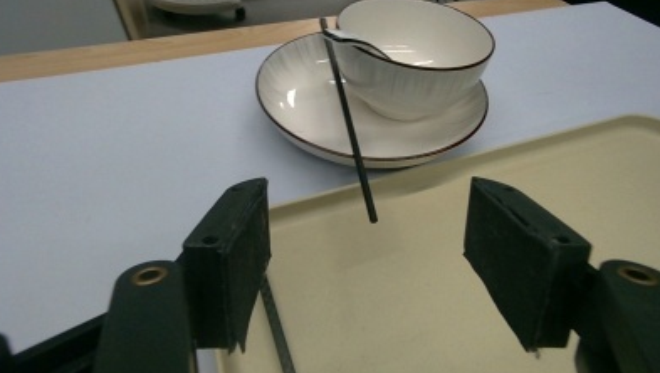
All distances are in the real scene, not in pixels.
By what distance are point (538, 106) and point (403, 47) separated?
0.136m

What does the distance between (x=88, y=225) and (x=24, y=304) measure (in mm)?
51

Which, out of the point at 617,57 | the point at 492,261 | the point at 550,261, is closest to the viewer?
the point at 550,261

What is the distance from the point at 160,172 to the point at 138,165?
19mm

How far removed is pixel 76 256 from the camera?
206 mm

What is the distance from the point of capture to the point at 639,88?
14.11 inches

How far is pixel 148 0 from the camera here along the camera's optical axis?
5.300 ft

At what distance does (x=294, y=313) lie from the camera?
0.187m

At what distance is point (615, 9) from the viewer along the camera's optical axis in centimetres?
50.1

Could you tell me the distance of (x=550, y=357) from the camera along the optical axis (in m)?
0.179

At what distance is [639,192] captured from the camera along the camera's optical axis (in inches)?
10.17

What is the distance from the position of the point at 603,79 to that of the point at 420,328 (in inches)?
13.56

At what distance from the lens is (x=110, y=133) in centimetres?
27.8

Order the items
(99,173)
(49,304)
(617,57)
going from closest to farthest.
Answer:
(49,304)
(99,173)
(617,57)

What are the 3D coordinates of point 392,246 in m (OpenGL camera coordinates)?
(0.037, -0.036, -0.217)

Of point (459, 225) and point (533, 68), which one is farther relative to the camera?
point (533, 68)

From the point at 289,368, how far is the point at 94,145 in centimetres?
21.9

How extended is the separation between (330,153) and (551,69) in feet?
0.951

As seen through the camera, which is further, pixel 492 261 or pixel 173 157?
pixel 173 157

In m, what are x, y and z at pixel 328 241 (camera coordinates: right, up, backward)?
(-0.001, -0.032, -0.217)

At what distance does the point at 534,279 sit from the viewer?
0.240ft

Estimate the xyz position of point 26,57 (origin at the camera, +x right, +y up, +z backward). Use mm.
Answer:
(-320, 136, -378)

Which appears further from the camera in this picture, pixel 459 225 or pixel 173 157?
pixel 173 157
